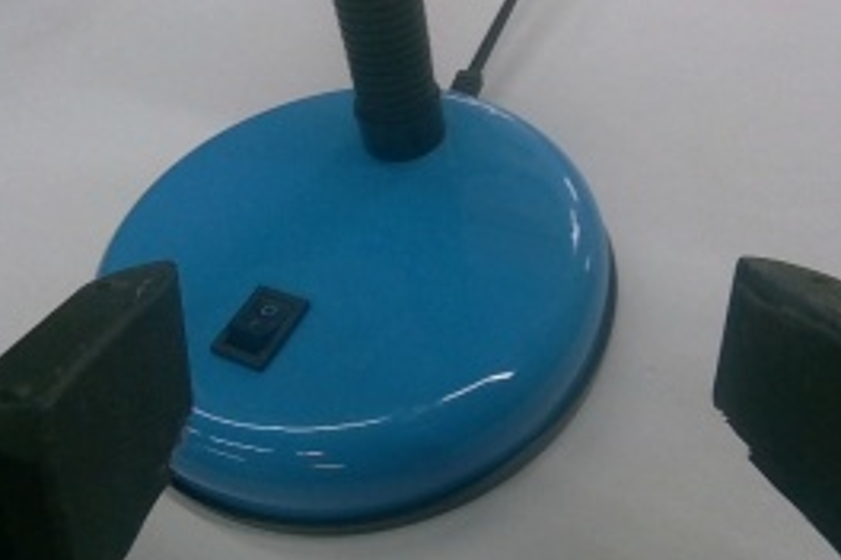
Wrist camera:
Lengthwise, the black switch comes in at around two centimetres.
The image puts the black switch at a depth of sixteen centimetres.
